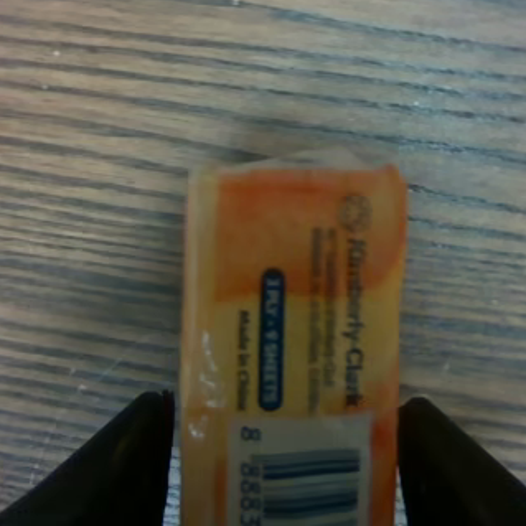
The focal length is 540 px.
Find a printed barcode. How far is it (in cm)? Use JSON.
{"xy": [312, 483], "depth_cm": 7.5}
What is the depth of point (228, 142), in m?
0.11
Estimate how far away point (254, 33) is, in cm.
10.8
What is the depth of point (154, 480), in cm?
8.5
